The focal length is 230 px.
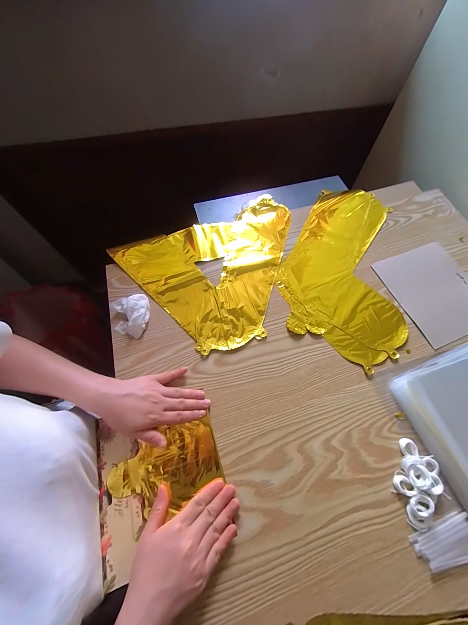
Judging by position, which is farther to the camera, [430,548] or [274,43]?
[274,43]

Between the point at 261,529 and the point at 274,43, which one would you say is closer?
the point at 261,529

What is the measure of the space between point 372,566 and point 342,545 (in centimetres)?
4.0

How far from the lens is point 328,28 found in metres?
0.675

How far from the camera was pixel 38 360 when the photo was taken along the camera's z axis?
12.84 inches

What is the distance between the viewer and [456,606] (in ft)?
0.936

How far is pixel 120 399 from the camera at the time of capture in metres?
0.326

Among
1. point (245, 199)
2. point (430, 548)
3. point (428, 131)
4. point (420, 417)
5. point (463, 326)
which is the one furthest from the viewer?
point (428, 131)

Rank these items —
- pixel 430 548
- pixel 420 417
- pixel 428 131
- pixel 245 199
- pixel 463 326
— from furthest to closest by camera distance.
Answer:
pixel 428 131 > pixel 245 199 > pixel 463 326 > pixel 420 417 > pixel 430 548

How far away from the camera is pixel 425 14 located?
686 millimetres

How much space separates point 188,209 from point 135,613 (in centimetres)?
116.4

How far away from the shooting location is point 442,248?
52.0 centimetres

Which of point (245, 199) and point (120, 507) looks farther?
point (245, 199)

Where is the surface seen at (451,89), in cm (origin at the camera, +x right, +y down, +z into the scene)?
(61.5, -62.9, 66.4)

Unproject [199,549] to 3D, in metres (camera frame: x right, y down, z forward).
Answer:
(-0.041, 0.284, 0.281)

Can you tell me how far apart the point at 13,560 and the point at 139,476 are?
17.3 centimetres

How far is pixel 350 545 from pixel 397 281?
452 mm

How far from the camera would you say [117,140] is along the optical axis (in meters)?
0.794

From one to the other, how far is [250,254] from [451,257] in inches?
17.24

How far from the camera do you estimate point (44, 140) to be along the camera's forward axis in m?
0.726

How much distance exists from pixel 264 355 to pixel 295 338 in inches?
2.57

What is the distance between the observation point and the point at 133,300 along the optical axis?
16.80 inches

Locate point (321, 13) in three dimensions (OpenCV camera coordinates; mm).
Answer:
(239, -816, 642)
